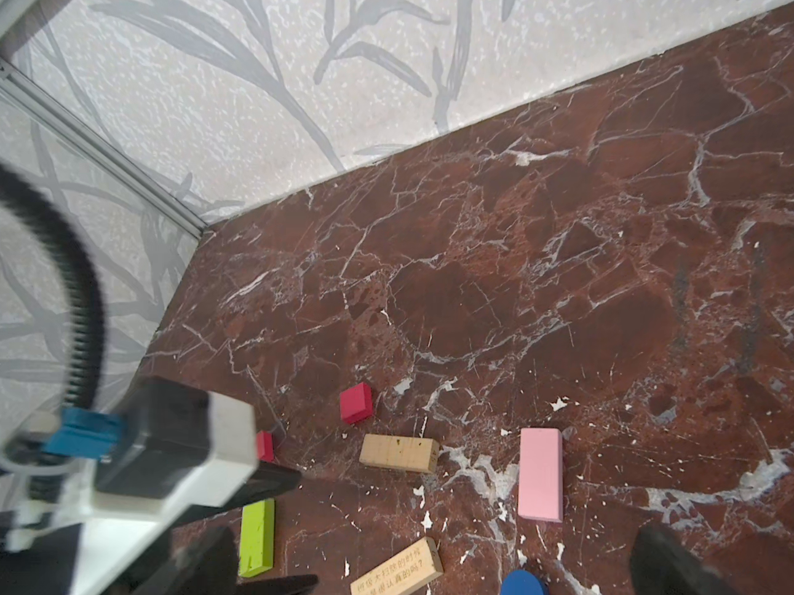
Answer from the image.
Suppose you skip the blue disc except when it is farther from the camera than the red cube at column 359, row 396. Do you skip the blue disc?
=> yes
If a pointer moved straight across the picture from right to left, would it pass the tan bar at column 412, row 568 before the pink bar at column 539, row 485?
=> no
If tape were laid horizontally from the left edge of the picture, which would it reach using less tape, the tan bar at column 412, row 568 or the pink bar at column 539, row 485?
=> the tan bar
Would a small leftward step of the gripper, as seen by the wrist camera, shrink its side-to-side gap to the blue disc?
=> no
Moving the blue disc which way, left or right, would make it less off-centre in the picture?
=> left
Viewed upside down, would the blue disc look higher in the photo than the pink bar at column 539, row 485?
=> yes
